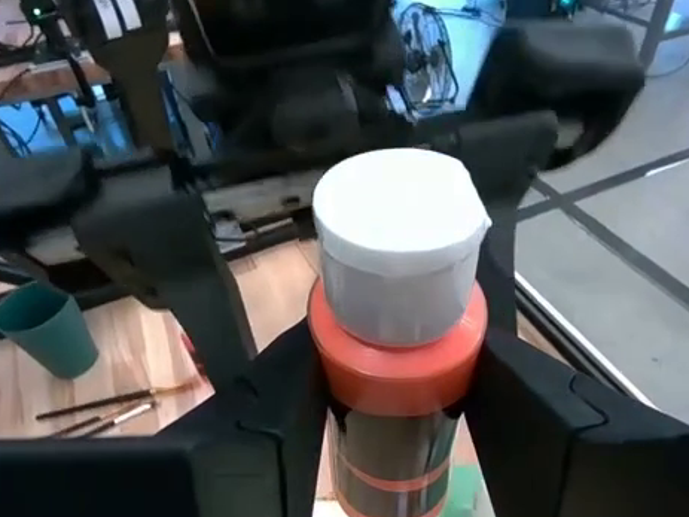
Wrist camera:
(1) Estimate the true distance between the spot at (529,231) and the orange paint bottle at pixel (395,349). Answer in mm. Spell it out.
Solution: two thousand one hundred seven millimetres
(2) Depth order question: does the spot at (228,93) come after the orange paint bottle at pixel (395,349) going away from the camera?
Solution: yes
(3) What is the depth value of the spot at (529,231), in mm? Spell it out.
Solution: two thousand thirty-three millimetres
(4) Compare the spot at (536,209) with the spot at (262,283): which one is closer to the camera?
Solution: the spot at (262,283)
(5) How long would a straight line from the spot at (536,209) to the spot at (130,267) be, in mm? Spell it out.
Solution: two thousand two hundred twenty-two millimetres
(6) From this vantage point, how far off is the spot at (130,267), in mm? Spell it out.
Solution: one hundred twenty-nine millimetres
